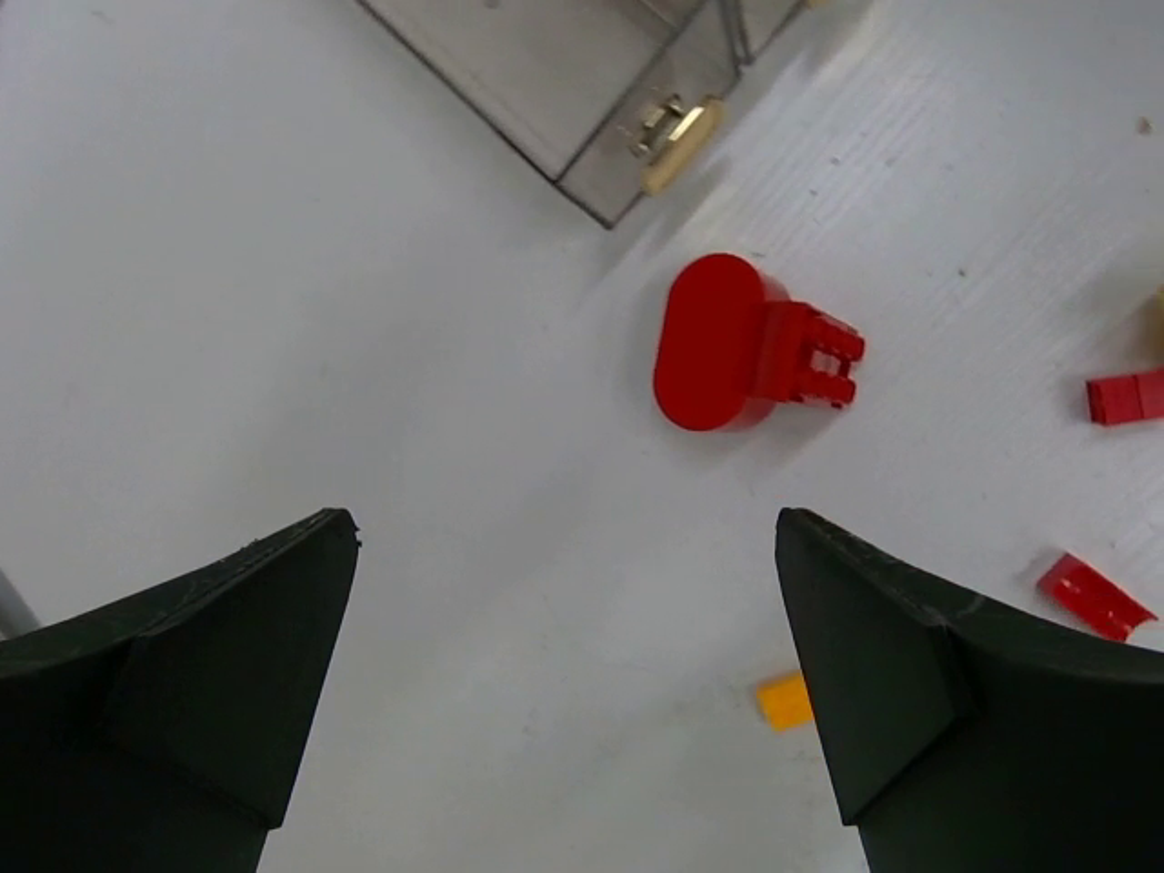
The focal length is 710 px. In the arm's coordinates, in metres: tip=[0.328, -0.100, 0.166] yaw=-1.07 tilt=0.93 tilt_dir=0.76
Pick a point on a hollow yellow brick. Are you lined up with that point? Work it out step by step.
Hollow yellow brick: pixel (782, 699)
Spot straight below the gripper: (696, 482)
Error right in the image ≈ 0.034 m
Error up in the image ≈ -0.085 m
Image right, in the arm's axes = (cos(yaw), sin(yaw)) = (cos(-1.07), sin(-1.07)) = (0.480, -0.877)
Image up, in the arm's axes = (-sin(yaw), cos(yaw)) = (0.877, 0.480)
Move = error right × image right + error up × image up = 0.034 × (0.480, -0.877) + (-0.085) × (0.877, 0.480) = (-0.058, -0.071) m
New position = tip + move = (0.328, -0.100) + (-0.058, -0.071) = (0.270, -0.171) m
Length of the move = √((-0.058)² + (-0.071)²) = 0.092 m
Lined up (within 0.02 m)? 0.092 ≥ 0.02, so no
